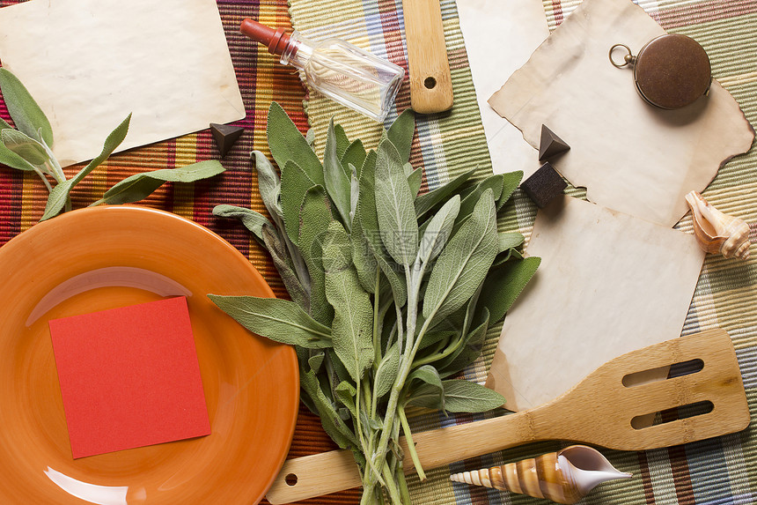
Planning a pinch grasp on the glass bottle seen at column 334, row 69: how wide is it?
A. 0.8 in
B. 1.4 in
B
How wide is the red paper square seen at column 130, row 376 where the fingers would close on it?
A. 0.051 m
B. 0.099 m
B
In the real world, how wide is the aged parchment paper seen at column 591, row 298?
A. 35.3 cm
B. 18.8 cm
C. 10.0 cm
C
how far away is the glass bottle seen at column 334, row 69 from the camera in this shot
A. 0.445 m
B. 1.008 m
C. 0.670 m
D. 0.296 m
A
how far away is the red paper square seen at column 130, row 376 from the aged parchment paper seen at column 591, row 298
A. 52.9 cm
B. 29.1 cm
B
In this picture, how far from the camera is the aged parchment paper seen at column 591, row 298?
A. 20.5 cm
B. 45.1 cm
B
